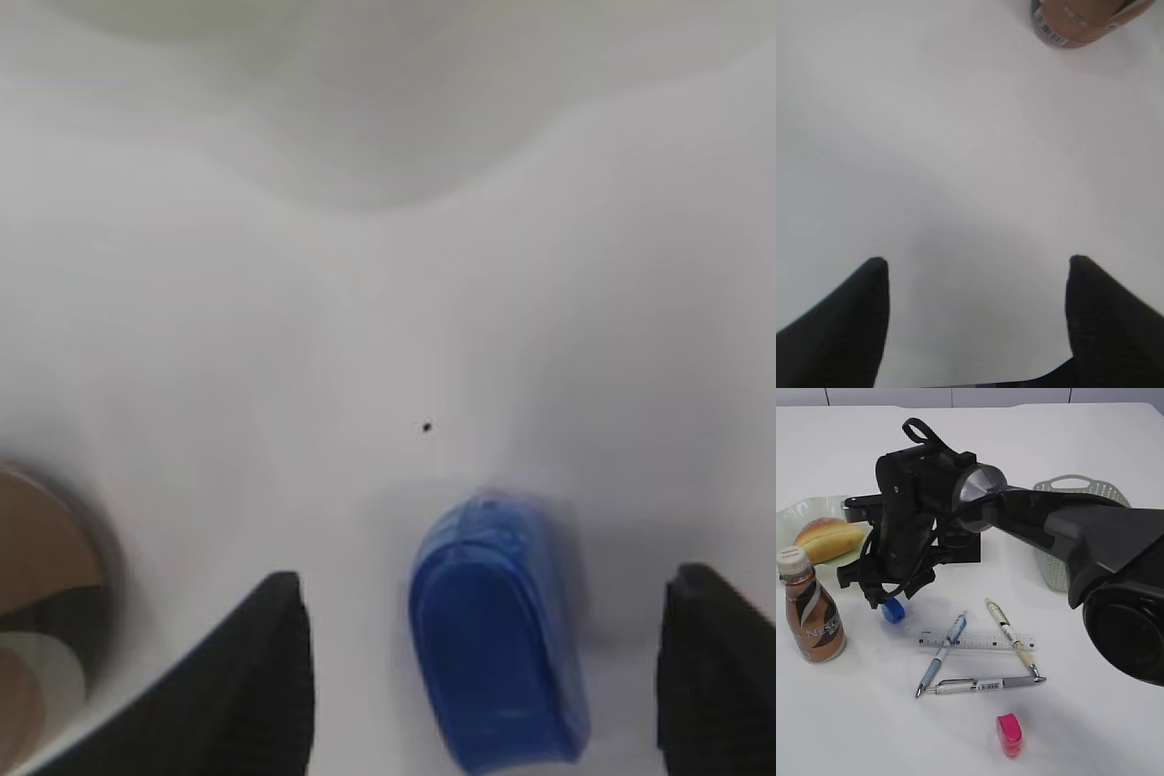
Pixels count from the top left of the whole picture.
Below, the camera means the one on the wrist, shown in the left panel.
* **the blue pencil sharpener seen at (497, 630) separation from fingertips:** 0.6 centimeters.
